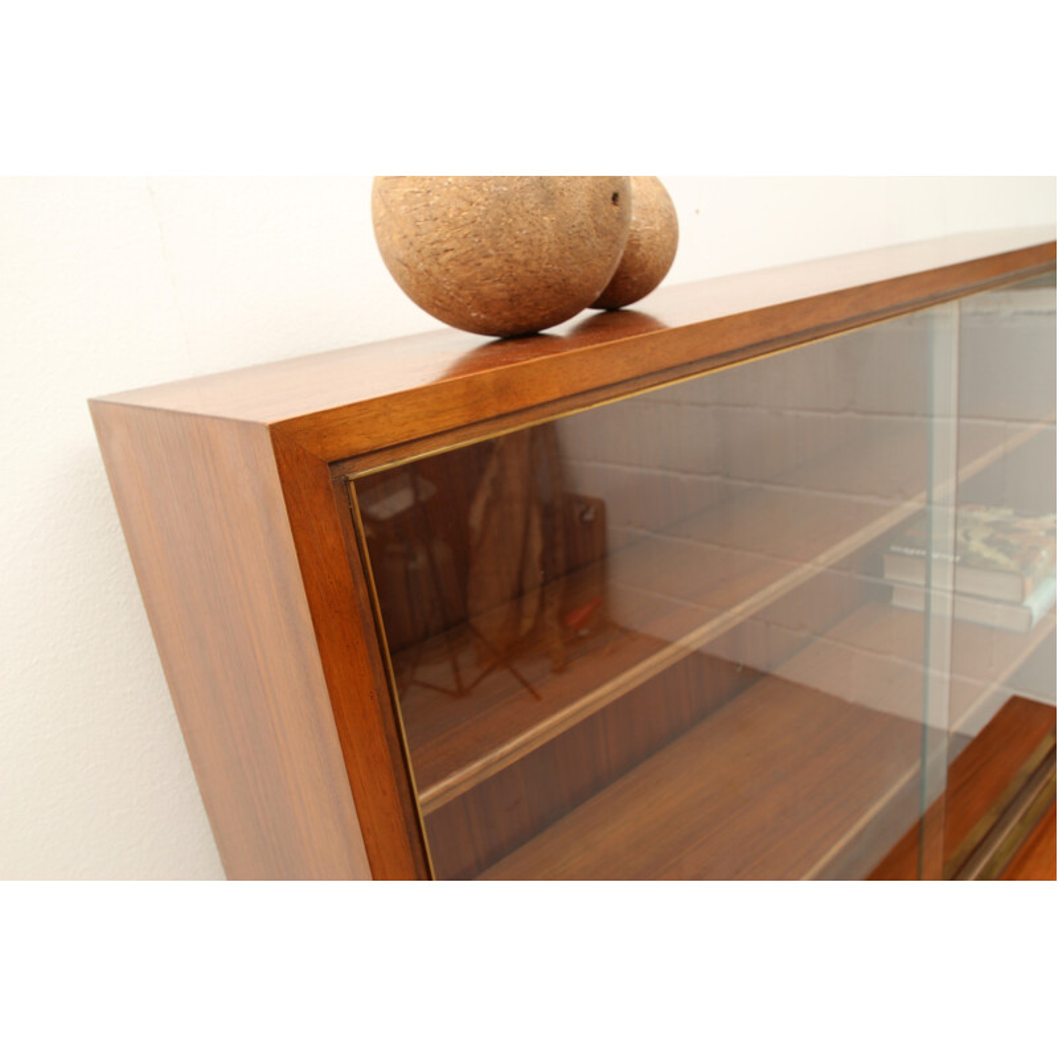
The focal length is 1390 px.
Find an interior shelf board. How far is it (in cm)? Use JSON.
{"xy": [664, 619], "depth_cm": 83.7}
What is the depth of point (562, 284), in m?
0.698
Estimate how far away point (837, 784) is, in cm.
100.7
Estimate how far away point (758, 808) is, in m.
0.946
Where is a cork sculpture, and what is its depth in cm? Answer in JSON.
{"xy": [523, 245], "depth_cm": 67.6}
